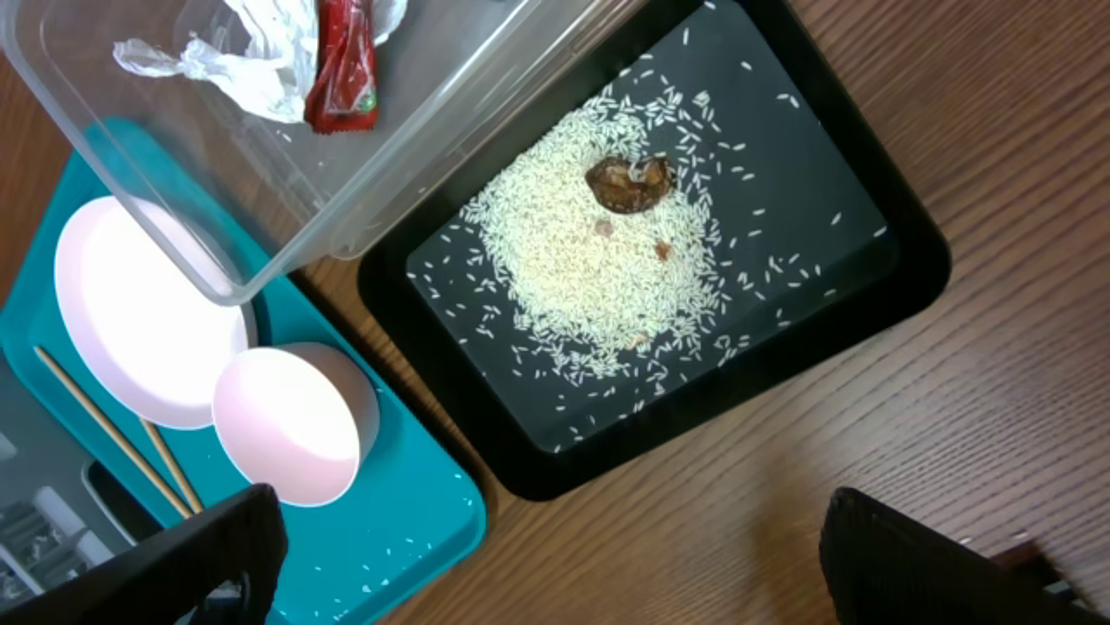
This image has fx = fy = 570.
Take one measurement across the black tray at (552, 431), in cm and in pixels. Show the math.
True size ≈ 28.3 cm
Opposite edges: (433, 390), (854, 108)
Size in the image = √((854 - 433)² + (390 - 108)²) = 507 px
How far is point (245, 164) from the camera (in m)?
0.381
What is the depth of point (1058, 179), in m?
0.256
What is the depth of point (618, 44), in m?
0.292
